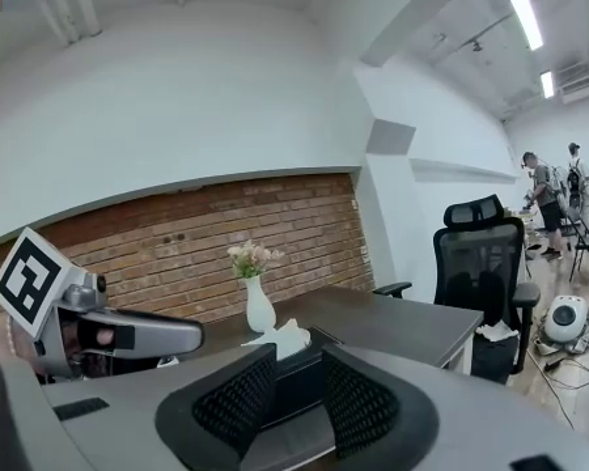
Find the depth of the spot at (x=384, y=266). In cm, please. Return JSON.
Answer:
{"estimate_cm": 114.4}
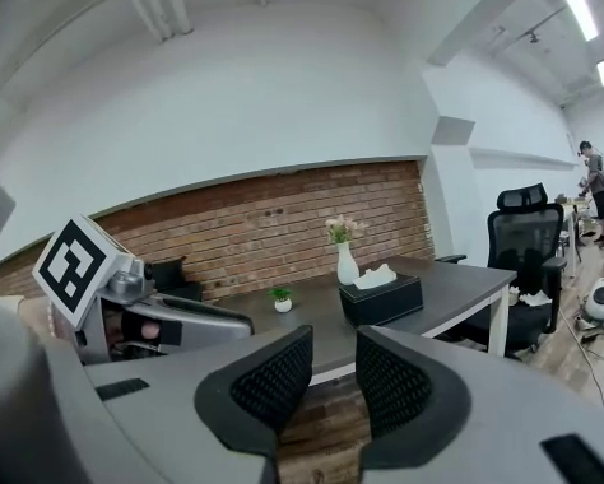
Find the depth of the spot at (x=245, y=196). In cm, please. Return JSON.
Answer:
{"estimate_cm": 113.4}
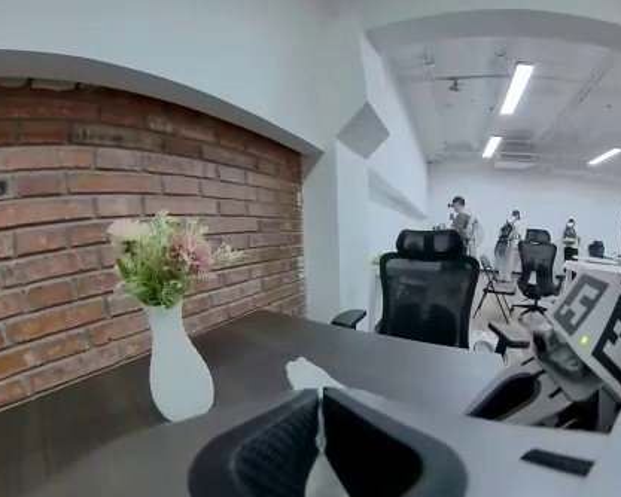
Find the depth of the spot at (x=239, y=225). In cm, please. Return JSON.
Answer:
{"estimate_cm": 78.5}
